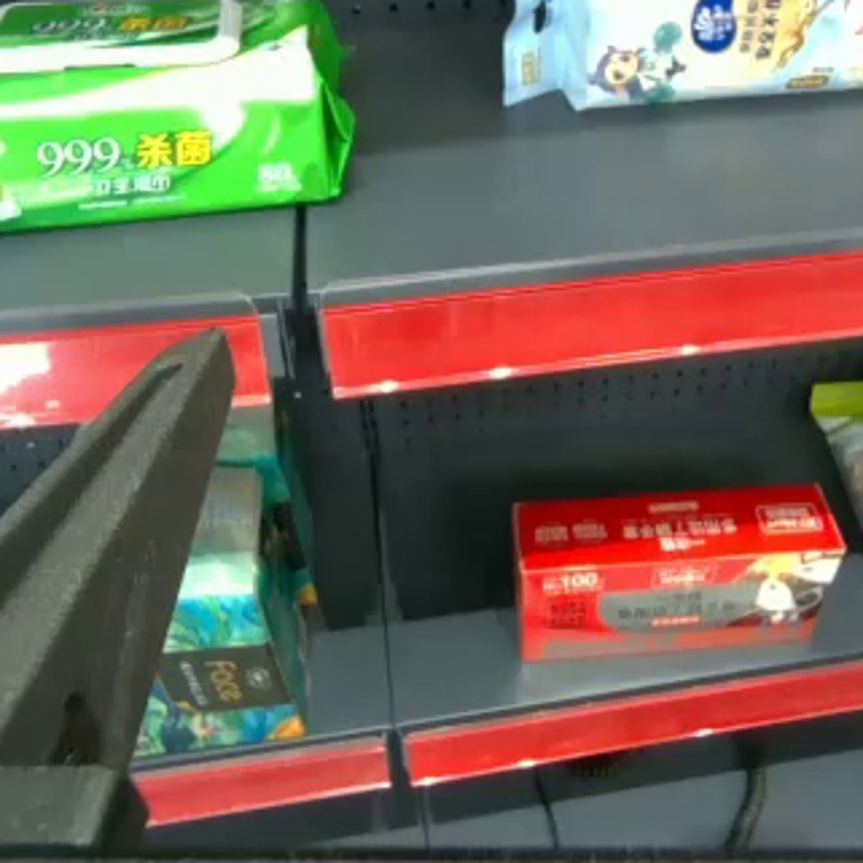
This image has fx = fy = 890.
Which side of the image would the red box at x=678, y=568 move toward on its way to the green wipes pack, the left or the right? left
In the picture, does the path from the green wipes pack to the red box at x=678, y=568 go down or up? down
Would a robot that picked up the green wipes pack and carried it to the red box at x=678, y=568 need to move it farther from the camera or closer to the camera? farther
